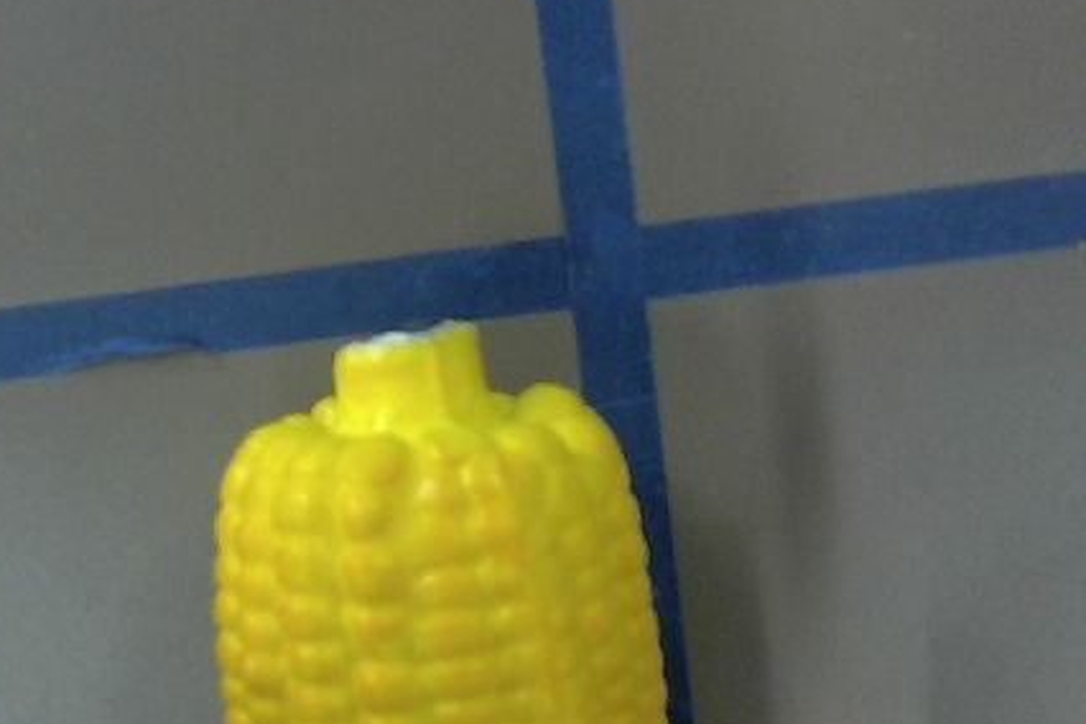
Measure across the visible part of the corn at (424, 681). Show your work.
Physical size ≈ 4.9 cm
Edge pixels: (225, 694), (658, 667)
Size in pixels = √((658 - 225)² + (694 - 667)²) = 434 px
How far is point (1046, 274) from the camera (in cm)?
15.9
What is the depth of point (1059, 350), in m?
0.160
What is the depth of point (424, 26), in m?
0.157
